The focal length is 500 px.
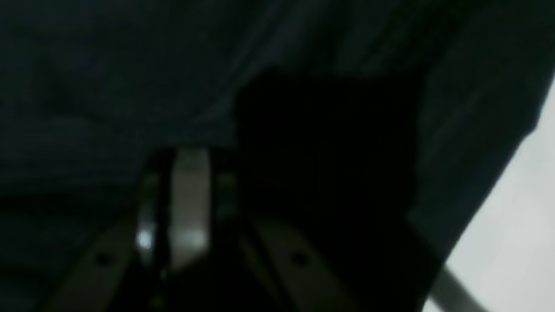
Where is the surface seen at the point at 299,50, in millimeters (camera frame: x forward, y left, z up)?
(123, -4, 24)

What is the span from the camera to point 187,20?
0.12 m

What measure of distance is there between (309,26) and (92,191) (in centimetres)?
6.6

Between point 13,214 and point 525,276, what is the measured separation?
0.484 ft

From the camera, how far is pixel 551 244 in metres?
0.16

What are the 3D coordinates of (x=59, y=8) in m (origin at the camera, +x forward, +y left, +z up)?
(0.120, 0.054, 0.036)

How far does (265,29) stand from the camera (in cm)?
12.2

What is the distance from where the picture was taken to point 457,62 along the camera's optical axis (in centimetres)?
13.0

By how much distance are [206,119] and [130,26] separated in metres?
0.03

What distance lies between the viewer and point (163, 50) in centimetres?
12.0

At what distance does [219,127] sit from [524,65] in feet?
0.24

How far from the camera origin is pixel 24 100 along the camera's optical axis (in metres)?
0.12

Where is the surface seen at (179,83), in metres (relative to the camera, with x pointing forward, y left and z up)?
(0.121, 0.024, 0.018)

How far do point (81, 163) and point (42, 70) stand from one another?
0.085 feet

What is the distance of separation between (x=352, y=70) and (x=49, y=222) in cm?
8.5

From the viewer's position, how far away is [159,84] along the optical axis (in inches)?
4.78

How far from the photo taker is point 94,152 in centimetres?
11.9

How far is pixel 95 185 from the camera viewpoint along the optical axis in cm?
12.1
